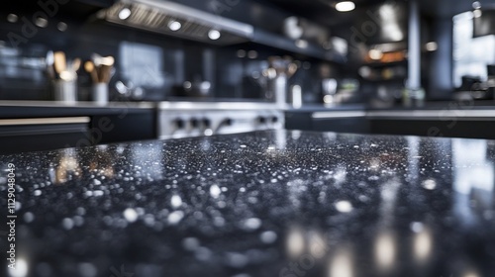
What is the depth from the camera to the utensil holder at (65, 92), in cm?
202.1
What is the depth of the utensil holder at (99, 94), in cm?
219.1
